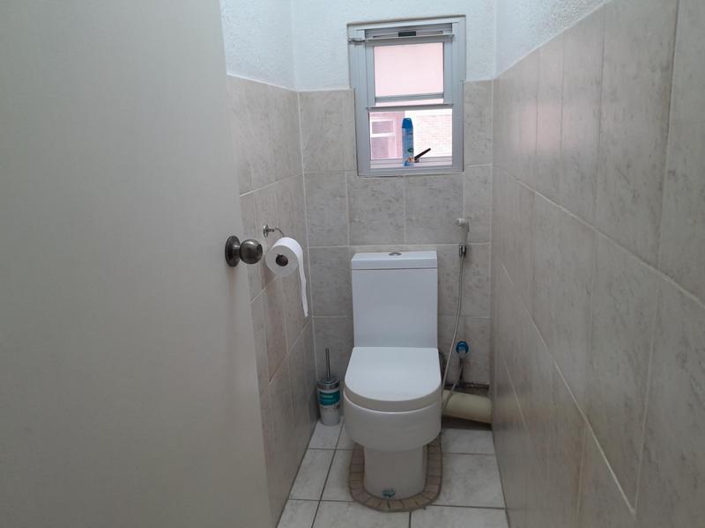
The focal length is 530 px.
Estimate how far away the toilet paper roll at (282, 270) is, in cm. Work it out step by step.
Edges: (265, 254), (308, 312)
True size ≈ 23.9 cm
Size in the image = √((308 − 265)² + (312 − 254)²) = 72 px
Depth = focal length × true size / size in the image = 530 × 23.9 / 72 = 175.9 cm
